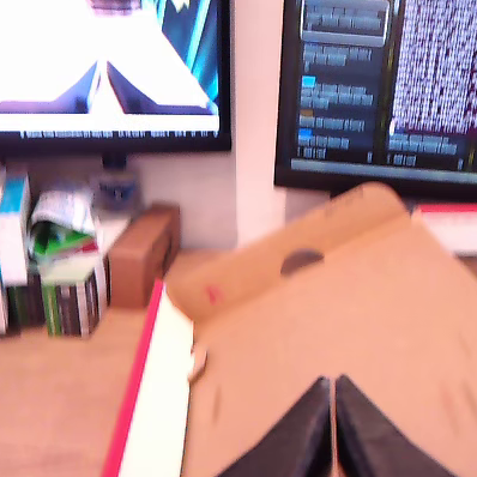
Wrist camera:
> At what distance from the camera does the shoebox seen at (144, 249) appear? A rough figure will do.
49 cm
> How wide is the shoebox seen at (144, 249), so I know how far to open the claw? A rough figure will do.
6 cm
